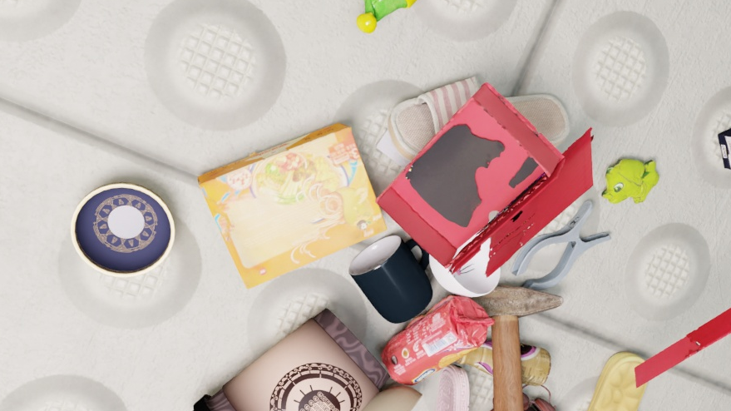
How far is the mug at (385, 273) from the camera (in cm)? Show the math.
Edge pixels: (372, 243), (421, 312)
Real size across the view ≈ 11.7 cm
Size in the image = √((421 - 372)² + (312 - 243)²) = 85 px
Focal length ≈ 760 px
Distance = focal length × real size / size in the image = 760 × 11.7 / 85 = 104.6 cm
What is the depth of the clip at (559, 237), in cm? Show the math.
Edge pixels: (512, 270), (592, 209)
Real size across the view ≈ 15.3 cm
Size in the image = √((592 - 512)² + (270 - 209)²) = 101 px
Distance = focal length × real size / size in the image = 760 × 15.3 / 101 = 115.1 cm
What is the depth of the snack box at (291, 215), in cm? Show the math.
Edge pixels: (221, 233), (367, 172)
Real size across the view ≈ 20.2 cm
Size in the image = √((367 - 221)² + (233 - 172)²) = 158 px
Distance = focal length × real size / size in the image = 760 × 20.2 / 158 = 97.2 cm
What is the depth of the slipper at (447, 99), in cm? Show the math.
Edge pixels: (377, 144), (568, 117)
Real size across the view ≈ 26.1 cm
Size in the image = √((568 - 377)² + (144 - 117)²) = 193 px
Distance = focal length × real size / size in the image = 760 × 26.1 / 193 = 102.8 cm
